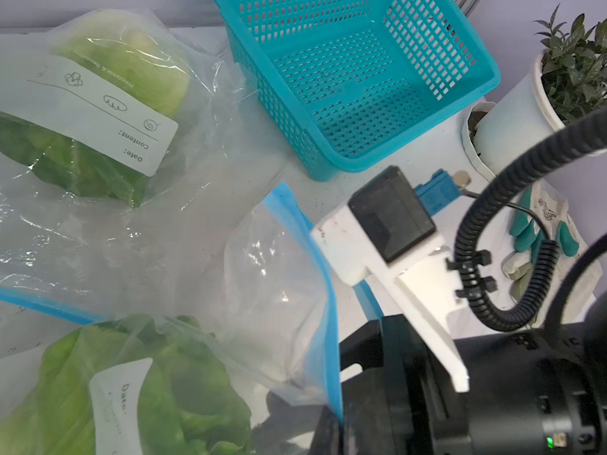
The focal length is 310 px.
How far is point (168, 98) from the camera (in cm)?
28.5
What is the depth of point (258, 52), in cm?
31.8
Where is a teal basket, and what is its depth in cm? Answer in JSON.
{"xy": [366, 58], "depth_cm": 50.6}
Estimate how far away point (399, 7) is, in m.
0.507
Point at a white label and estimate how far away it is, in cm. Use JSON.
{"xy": [41, 88], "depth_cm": 22.2}
